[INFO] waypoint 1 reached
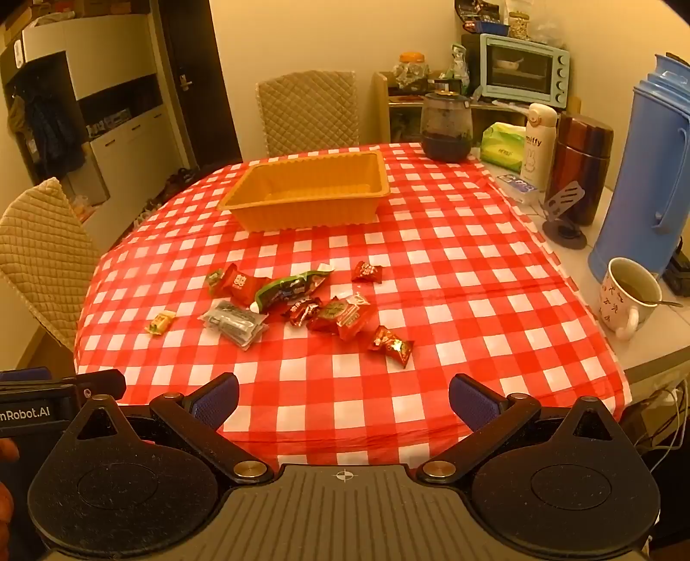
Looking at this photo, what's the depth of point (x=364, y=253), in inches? 18.1 inches from the camera.
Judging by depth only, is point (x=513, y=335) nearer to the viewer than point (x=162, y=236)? yes
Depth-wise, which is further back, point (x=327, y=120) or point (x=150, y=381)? Point (x=327, y=120) is deeper.
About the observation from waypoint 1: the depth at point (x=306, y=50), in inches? Estimated at 46.9 inches.
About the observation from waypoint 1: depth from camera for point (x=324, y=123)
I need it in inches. Depth: 49.5 inches.
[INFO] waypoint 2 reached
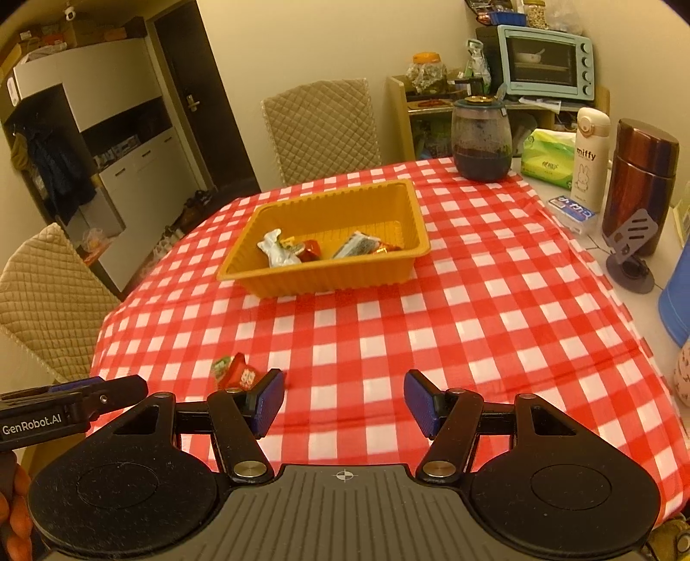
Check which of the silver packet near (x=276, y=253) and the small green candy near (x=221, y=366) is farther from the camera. The silver packet.
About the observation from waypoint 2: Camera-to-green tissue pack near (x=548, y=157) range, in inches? That's 20.3 inches.
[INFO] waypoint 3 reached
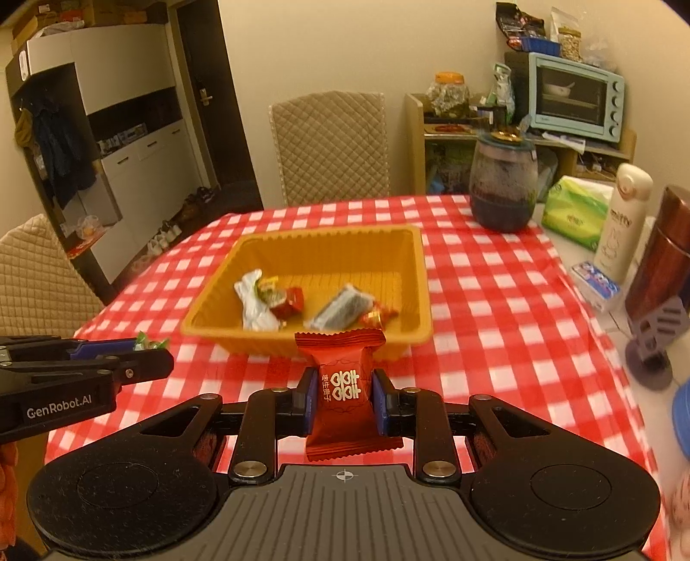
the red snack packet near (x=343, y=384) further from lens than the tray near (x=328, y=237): no
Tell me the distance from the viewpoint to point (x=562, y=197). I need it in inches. It's about 18.8 inches away.
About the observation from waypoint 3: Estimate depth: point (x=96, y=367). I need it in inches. Estimated at 4.5 inches.
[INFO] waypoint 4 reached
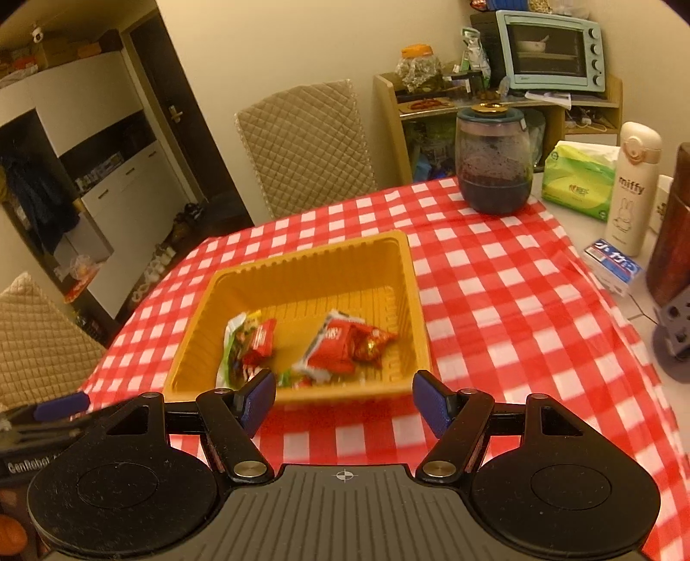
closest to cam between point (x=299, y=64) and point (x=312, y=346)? Point (x=312, y=346) sits closer.
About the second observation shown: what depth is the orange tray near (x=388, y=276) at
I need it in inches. I'd estimate 15.8 inches.
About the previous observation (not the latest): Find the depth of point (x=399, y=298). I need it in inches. I'd say 16.7 inches.
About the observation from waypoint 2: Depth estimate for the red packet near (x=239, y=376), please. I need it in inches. Roughly 12.8 inches from the viewpoint.
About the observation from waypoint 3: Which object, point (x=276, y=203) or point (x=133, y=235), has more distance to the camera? Point (x=133, y=235) is the farther one.
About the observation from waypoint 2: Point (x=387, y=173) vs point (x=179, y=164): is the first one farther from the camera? no
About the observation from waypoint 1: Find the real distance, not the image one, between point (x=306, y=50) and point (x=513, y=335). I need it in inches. They're about 60.4 inches apart.
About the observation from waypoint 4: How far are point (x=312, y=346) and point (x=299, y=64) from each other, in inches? That's roughly 46.7 inches.
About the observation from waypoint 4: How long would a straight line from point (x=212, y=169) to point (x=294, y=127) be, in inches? They're about 91.2 inches apart.
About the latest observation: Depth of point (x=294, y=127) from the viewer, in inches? Roughly 39.8 inches from the viewpoint.
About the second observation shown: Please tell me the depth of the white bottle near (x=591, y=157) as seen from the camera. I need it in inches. Roughly 14.9 inches from the viewpoint.
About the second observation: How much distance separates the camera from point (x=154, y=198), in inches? Point (x=154, y=198) sits about 91.4 inches away.
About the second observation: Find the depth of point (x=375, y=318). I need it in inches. That's 15.1 inches.
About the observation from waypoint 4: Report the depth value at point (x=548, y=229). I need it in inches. The depth is 15.9 inches.
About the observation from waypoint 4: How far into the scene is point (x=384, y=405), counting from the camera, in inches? The depth is 11.8 inches.
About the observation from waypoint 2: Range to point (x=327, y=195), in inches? Maybe 20.5 inches.
